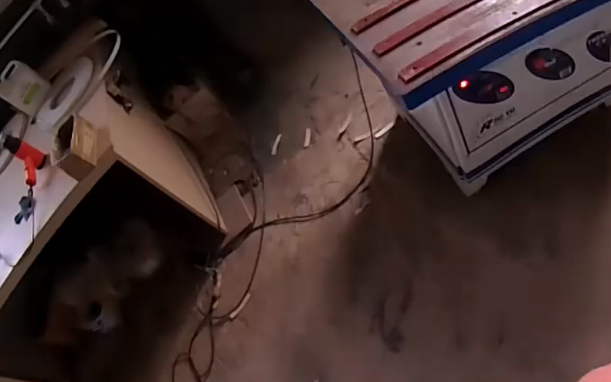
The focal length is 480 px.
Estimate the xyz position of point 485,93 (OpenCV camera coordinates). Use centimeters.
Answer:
(46.7, -28.0, 120.8)

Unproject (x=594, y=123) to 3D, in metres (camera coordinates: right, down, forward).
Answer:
(1.096, -0.317, 1.609)

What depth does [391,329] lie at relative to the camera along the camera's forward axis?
5.178ft

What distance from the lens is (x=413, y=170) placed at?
1810mm

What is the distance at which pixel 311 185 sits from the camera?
204.3 cm

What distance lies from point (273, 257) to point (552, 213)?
1102 millimetres

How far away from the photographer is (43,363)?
7.209ft

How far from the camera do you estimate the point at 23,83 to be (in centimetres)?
185.0

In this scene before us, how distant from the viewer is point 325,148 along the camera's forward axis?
209.9 centimetres

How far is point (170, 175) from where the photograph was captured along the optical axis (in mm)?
1887

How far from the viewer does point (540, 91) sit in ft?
4.244

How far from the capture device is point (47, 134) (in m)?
1.630

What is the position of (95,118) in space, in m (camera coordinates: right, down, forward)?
(-0.806, -0.305, 1.671)
